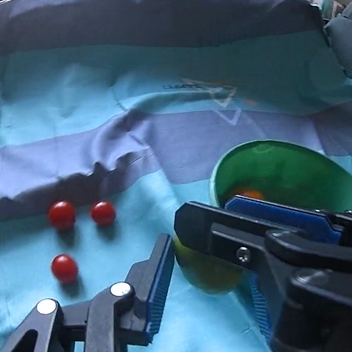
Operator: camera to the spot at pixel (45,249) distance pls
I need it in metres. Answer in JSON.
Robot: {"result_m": 0.241}
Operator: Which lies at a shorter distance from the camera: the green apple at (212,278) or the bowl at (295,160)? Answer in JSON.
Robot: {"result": "green apple"}
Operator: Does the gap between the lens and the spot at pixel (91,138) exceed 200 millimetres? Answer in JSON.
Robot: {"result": true}
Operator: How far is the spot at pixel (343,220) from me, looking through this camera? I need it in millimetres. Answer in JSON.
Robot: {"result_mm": 99}
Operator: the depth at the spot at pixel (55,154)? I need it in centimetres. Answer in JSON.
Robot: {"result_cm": 33.8}
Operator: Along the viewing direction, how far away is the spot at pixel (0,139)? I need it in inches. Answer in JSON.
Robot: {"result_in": 13.6}
